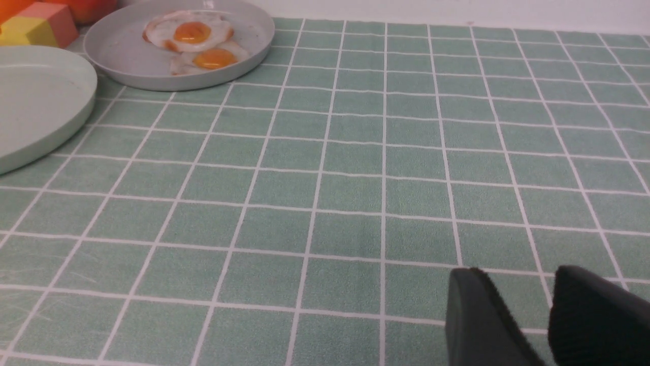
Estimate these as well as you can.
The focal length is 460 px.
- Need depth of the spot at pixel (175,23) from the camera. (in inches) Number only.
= 19.6
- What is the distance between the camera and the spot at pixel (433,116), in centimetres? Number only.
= 40.5
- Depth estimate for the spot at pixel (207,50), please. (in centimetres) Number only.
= 46.3
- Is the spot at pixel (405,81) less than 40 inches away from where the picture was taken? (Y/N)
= Y
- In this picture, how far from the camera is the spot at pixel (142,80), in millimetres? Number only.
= 416
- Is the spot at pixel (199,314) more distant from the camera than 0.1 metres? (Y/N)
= Y
